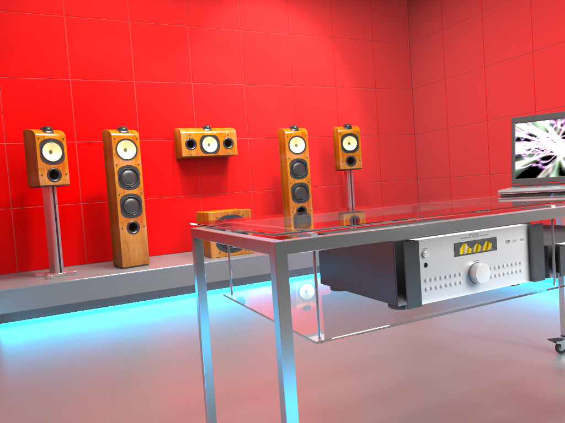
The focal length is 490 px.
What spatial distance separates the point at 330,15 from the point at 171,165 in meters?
2.27

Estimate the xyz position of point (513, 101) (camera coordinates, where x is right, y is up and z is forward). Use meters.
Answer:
(2.03, 0.97, 4.29)

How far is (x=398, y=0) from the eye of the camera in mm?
5331

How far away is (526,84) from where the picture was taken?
417cm

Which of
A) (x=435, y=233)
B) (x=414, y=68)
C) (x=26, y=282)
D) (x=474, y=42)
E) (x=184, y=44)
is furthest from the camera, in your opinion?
(x=414, y=68)

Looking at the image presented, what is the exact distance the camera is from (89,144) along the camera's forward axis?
3.99 m

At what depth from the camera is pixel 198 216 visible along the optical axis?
4043 mm

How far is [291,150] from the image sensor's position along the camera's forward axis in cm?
422

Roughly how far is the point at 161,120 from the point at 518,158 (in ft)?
10.3

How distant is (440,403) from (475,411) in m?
0.12

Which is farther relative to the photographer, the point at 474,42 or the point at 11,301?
the point at 474,42

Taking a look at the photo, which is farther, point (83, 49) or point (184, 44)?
point (184, 44)

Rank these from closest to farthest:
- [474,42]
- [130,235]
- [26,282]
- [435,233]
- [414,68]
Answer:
[435,233]
[26,282]
[130,235]
[474,42]
[414,68]

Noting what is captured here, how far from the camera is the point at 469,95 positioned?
473cm

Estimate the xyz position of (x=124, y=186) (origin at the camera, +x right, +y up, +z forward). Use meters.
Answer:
(-1.16, 0.18, 3.58)

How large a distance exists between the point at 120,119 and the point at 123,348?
2.24 m

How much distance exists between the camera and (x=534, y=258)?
1.19 metres

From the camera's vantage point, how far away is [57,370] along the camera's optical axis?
7.38ft

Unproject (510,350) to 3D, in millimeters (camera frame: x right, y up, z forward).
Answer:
(981, -599, 2104)

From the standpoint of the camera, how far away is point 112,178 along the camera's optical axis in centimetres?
359

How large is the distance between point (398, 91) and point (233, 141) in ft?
6.97

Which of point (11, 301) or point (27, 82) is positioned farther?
point (27, 82)

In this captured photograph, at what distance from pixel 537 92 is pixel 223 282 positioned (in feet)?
9.96
